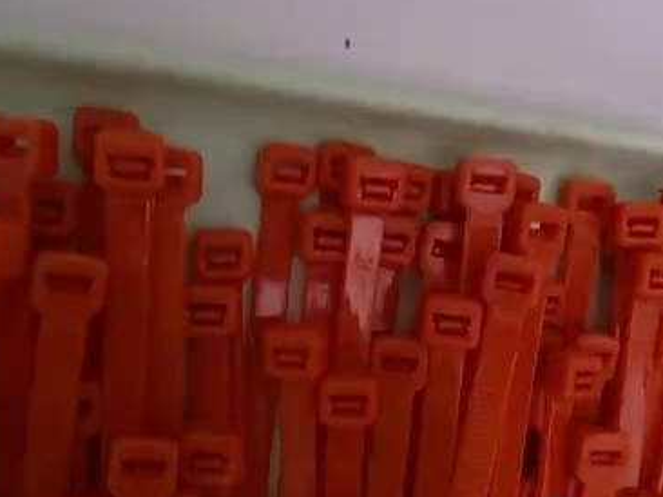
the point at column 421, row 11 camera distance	130 millimetres
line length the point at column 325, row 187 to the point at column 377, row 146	11 millimetres
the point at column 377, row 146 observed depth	120 millimetres
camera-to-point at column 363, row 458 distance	116 millimetres
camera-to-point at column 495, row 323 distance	112 millimetres
